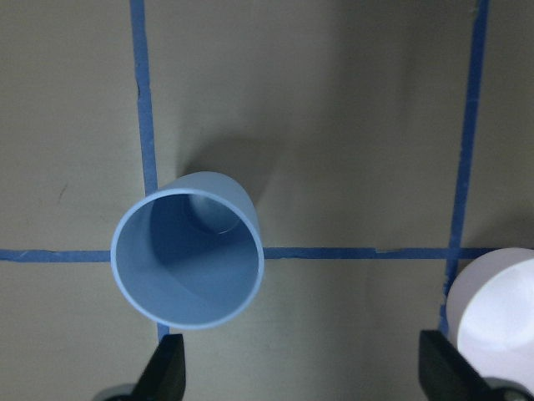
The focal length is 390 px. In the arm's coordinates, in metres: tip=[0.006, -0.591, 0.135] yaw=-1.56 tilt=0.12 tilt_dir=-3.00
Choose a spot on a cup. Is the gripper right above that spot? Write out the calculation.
Cup: pixel (188, 261)
Going straight down, the gripper lands at: (283, 232)
Gap right in the picture ≈ -0.068 m
Gap up in the picture ≈ -0.007 m
Picture right, in the arm's axes = (cos(yaw), sin(yaw)) = (cos(-1.56), sin(-1.56)) = (0.011, -1.000)
Picture up, in the arm's axes = (-sin(yaw), cos(yaw)) = (1.000, 0.011)
Move = gap right · picture right + gap up · picture up = -0.068 · (0.011, -1.000) + (-0.007) · (1.000, 0.011) = (-0.008, 0.068) m
Goal = tip + move = (0.006, -0.591) + (-0.008, 0.068) = (-0.002, -0.523) m
Length of the move = √((-0.008)² + 0.068²) = 0.068 m
Lined up (within 0.02 m)? 0.068 ≥ 0.02, so no
